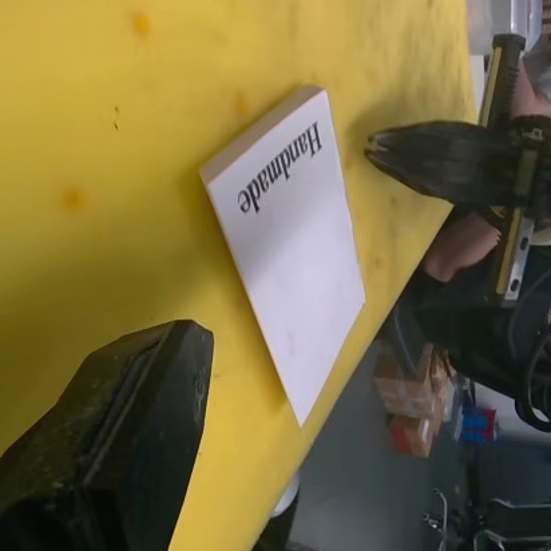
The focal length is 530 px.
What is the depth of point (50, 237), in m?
0.094
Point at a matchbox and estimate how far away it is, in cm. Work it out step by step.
Pixel: (286, 246)
Endpoints: (261, 119), (315, 402)
Size in the image = √((315 - 261)² + (402 - 119)²) = 288 px
Physical size ≈ 9.2 cm
Distance = focal length · physical size / size in the image = 530 · 9.2 / 288 = 16.9 cm
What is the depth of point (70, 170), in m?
0.097
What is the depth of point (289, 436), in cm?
18.0
